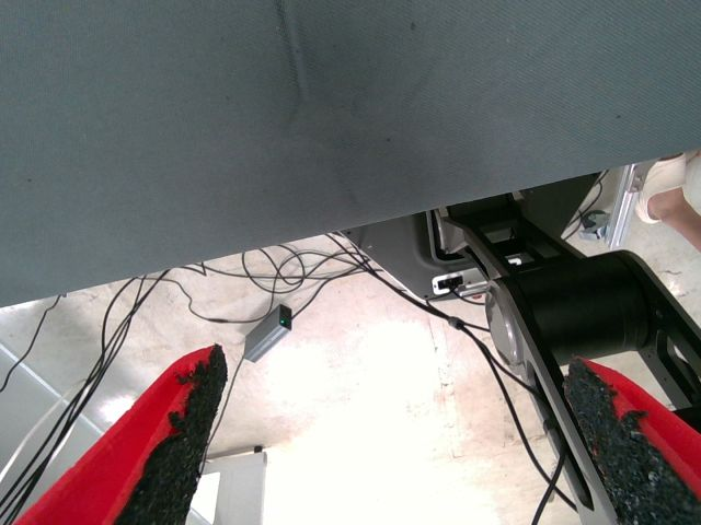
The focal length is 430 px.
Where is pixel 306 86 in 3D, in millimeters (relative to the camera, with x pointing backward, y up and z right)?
(-169, 72, -21)

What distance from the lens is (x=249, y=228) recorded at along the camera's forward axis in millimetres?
206

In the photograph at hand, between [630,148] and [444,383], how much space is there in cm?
175.6

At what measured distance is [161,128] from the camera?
17.2 cm

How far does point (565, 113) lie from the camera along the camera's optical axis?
0.189 meters

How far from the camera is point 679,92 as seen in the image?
19.0 centimetres

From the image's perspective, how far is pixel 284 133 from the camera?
0.590ft

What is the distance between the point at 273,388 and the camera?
5.727 feet

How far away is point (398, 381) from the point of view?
1802 mm

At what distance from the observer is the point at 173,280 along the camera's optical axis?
1.347 meters

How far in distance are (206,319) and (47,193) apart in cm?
135.4

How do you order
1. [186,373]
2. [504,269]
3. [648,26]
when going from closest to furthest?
[186,373] < [648,26] < [504,269]

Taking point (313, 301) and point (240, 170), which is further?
point (313, 301)

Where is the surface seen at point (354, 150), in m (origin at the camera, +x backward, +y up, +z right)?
(-0.188, 0.051, -0.002)

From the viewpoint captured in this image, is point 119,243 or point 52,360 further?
point 52,360

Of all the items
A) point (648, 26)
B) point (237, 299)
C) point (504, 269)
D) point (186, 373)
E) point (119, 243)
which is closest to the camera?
point (186, 373)

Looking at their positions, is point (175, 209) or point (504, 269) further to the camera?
point (504, 269)

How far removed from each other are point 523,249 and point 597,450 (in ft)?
2.395

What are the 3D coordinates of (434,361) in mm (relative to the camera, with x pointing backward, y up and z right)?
(-1747, -389, 312)

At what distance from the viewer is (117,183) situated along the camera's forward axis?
0.185m

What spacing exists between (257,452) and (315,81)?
84.05 inches

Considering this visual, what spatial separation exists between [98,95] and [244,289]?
4.172 ft

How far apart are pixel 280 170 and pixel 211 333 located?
4.678 ft
